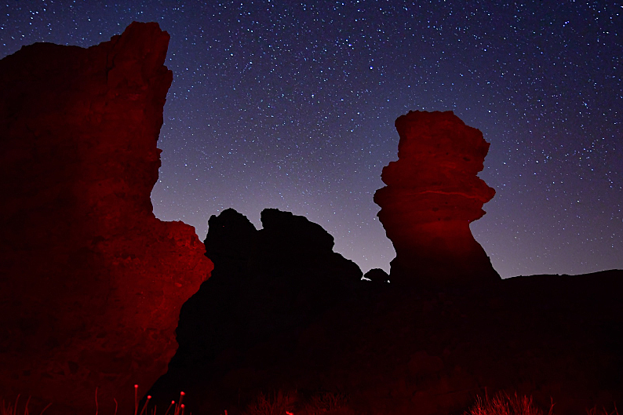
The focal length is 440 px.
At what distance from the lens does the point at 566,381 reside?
8196 mm

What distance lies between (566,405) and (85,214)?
26.6 feet

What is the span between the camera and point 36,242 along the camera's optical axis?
5.54m

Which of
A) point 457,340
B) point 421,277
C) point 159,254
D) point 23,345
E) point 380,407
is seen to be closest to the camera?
point 23,345

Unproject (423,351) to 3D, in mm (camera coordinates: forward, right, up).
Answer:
(10411, 2581, -3303)

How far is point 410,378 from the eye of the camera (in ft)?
31.7

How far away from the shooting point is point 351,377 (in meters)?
10.3

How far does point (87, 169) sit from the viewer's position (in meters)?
5.89

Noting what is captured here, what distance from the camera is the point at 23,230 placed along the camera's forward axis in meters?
5.53

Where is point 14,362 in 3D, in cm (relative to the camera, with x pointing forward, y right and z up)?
(508, -340, -177)

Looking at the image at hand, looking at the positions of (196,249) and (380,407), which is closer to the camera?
(196,249)

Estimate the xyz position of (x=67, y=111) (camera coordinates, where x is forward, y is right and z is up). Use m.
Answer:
(5.94, -3.35, 1.32)

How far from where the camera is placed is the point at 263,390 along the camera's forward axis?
1039 centimetres

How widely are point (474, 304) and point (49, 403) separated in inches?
411

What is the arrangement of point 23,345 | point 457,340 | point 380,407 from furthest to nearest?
point 457,340 > point 380,407 > point 23,345

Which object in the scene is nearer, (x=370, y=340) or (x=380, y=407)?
(x=380, y=407)

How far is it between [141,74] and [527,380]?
8.73m

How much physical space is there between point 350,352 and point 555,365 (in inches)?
186

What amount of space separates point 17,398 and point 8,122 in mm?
3450

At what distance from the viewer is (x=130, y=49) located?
21.3ft

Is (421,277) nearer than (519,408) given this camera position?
No

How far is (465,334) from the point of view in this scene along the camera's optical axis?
10910 mm

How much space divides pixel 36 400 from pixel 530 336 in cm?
945
